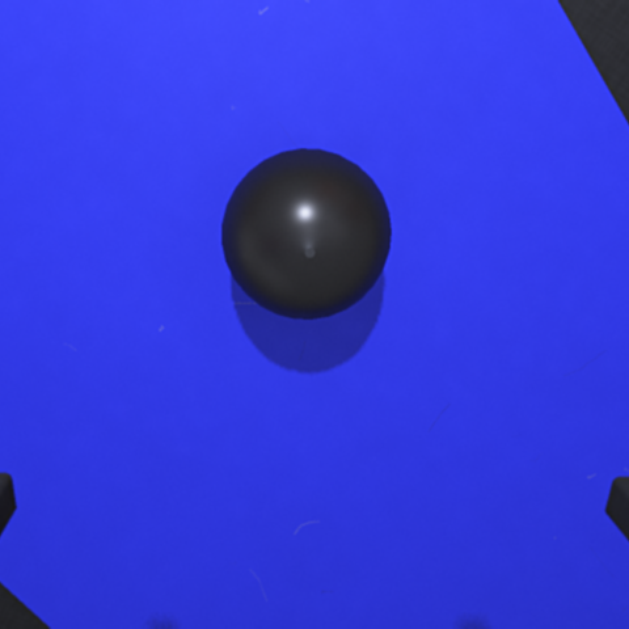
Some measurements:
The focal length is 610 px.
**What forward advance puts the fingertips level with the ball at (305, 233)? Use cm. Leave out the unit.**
11

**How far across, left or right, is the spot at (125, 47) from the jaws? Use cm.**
left 6

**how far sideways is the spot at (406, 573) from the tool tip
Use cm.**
right 7

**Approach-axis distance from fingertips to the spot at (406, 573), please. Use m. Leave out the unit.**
0.16

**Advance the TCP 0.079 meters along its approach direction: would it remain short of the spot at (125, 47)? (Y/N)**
Y

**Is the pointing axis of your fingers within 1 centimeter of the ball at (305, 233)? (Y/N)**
N

